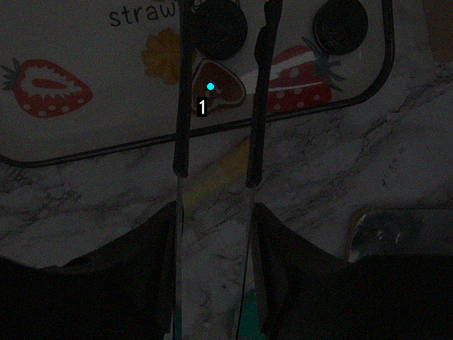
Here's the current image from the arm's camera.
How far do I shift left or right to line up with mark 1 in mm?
left: 8

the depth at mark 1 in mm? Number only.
228

